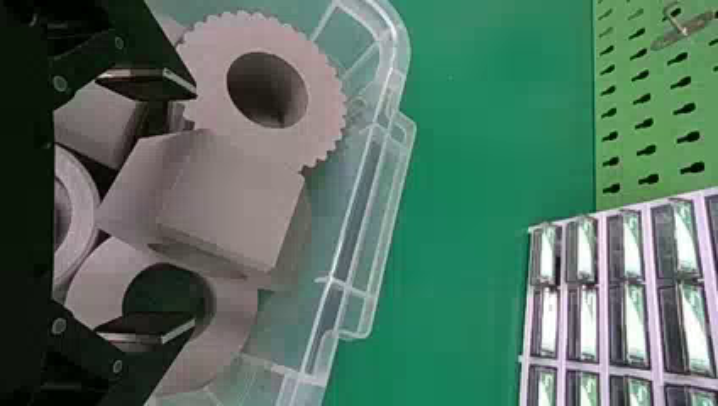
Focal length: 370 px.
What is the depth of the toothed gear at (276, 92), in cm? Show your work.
Real size ≈ 10.2 cm
Endpoints: (180, 47), (344, 124)
Size in the image = √((344 − 180)² + (124 − 47)²) = 181 px
Depth = focal length × real size / size in the image = 370 × 10.2 / 181 = 20.9 cm
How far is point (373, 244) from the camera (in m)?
0.193
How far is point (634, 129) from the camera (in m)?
0.572
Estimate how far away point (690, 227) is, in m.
0.321
